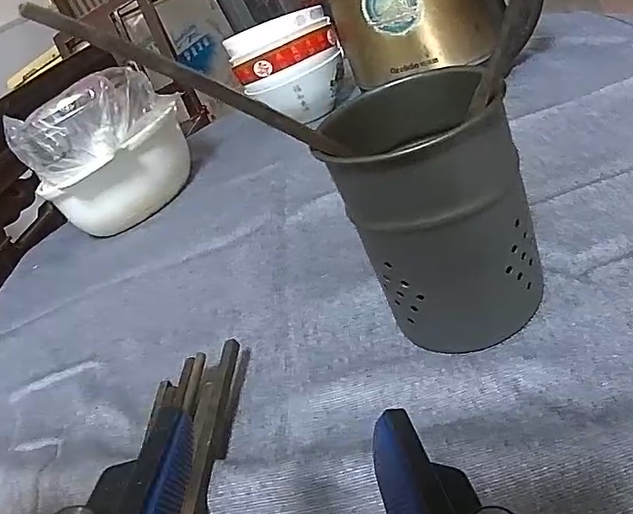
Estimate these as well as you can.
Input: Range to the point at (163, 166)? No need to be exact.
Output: It's about 53 centimeters away.
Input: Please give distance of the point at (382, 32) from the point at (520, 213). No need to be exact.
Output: About 29 centimeters apart.
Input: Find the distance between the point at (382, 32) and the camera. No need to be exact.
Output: 43 centimeters, roughly.
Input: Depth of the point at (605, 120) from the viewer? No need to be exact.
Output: 33 centimeters from the camera.
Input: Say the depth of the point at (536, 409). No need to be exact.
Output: The depth is 18 centimeters.
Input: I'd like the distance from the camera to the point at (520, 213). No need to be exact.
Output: I'd estimate 20 centimeters.
